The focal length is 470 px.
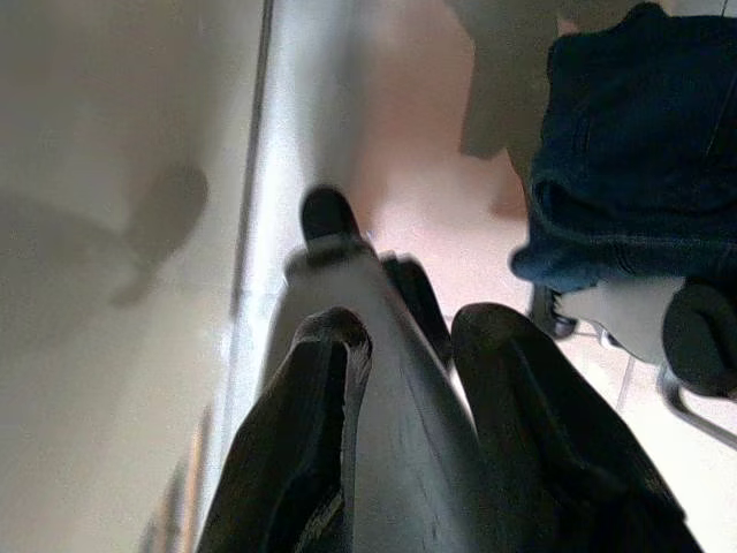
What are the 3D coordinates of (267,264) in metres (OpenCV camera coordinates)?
(-0.136, -0.017, 0.614)

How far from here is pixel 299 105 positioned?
0.57 meters

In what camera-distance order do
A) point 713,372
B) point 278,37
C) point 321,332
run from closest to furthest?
1. point 321,332
2. point 713,372
3. point 278,37

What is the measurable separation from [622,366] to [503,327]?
2.204 ft

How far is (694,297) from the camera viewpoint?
28.8 cm

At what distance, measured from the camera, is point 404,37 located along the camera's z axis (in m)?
0.56

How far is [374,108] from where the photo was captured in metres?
0.58

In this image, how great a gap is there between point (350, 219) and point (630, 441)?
1.773ft

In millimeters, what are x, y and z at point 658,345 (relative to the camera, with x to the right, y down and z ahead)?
(205, 48, 334)

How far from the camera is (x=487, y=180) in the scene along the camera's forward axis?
0.61 meters

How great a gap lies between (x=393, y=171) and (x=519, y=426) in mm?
552

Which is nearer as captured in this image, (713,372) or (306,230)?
(713,372)

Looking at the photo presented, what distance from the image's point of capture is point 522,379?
2.82 inches

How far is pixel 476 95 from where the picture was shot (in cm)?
57.9

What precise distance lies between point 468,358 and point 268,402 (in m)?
0.04

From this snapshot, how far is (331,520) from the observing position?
61 mm

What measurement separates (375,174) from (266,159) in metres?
0.14

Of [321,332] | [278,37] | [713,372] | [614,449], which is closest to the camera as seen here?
[614,449]

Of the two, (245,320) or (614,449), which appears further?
(245,320)

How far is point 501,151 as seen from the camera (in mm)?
597

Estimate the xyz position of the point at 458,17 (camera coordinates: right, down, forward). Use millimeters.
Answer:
(104, -309, 555)

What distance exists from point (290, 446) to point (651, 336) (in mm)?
352

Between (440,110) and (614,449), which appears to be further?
(440,110)
